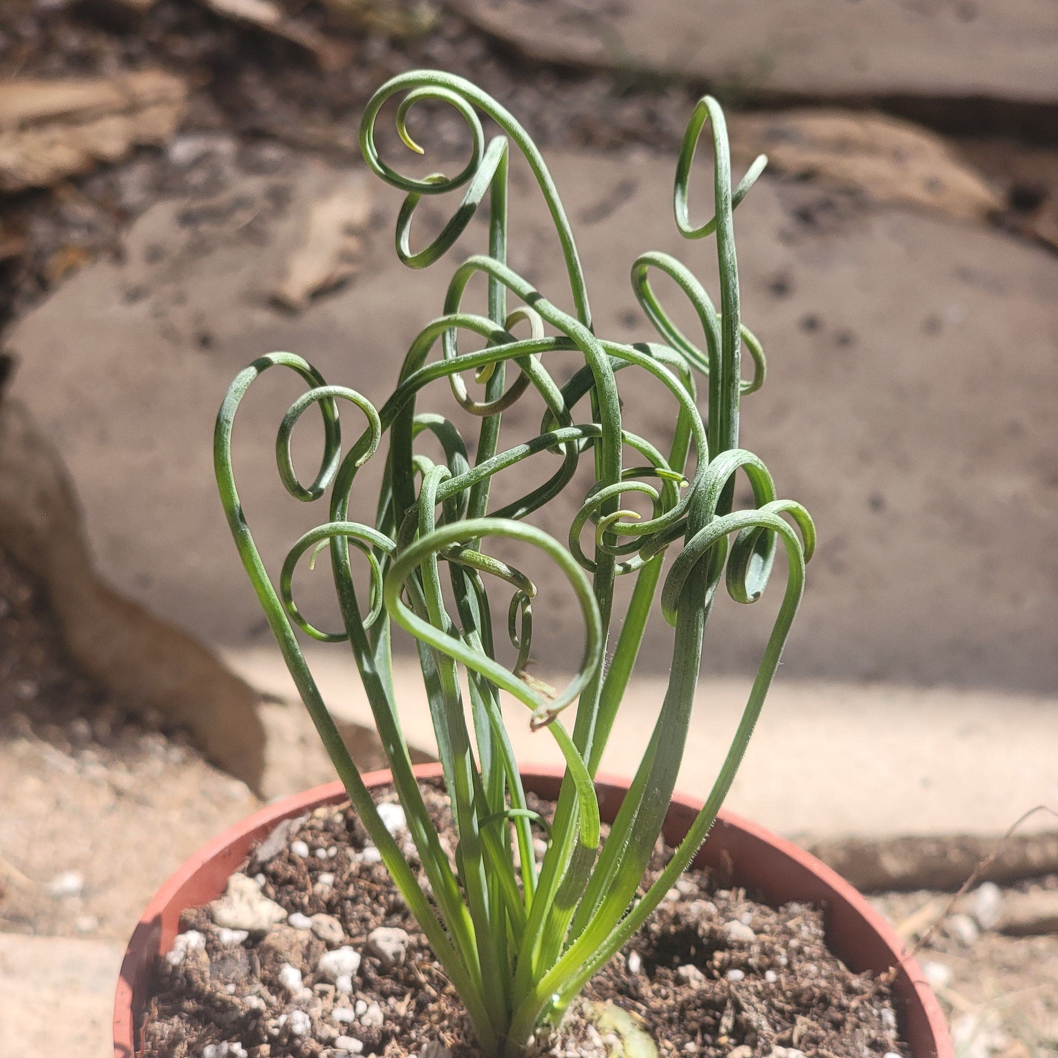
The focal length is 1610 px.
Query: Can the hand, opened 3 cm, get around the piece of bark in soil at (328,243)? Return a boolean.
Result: True
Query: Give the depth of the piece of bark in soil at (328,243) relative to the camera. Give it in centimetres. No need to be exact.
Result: 43
